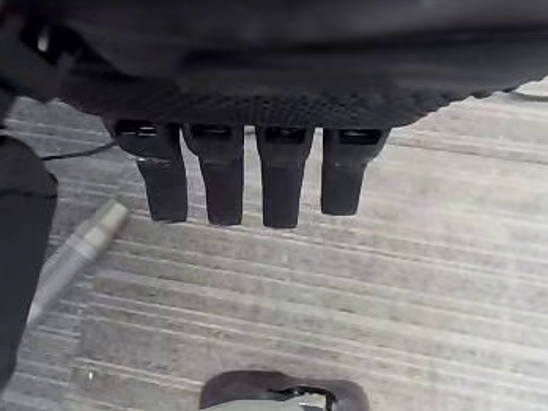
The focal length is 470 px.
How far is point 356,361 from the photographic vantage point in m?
0.591

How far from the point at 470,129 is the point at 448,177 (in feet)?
0.224

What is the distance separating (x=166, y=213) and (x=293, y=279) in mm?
465

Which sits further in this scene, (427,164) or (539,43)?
(427,164)

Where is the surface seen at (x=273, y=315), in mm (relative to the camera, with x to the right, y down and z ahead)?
(-1, 140, 614)

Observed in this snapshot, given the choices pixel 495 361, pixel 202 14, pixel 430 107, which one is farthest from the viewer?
pixel 495 361

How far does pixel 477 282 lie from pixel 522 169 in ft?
0.494

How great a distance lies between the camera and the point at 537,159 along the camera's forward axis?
1.921ft

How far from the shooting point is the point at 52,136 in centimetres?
68.8

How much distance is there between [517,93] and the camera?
599 millimetres

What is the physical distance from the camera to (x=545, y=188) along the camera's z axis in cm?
57.9

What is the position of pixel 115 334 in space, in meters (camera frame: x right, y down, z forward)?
(-0.213, 0.172, 0.648)

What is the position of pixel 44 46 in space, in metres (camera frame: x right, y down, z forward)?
(-0.030, -0.021, 0.060)

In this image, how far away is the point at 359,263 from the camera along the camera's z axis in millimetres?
605

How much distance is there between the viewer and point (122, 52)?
6.3cm

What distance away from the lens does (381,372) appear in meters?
0.584

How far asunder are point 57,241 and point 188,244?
0.604 ft

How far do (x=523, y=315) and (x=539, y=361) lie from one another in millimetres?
51

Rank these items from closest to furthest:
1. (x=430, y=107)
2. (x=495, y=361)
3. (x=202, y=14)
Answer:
1. (x=202, y=14)
2. (x=430, y=107)
3. (x=495, y=361)

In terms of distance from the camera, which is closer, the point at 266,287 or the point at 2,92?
the point at 2,92

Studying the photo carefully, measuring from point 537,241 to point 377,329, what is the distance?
0.716ft

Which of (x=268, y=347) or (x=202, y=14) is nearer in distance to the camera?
(x=202, y=14)

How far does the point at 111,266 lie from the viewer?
26.04 inches
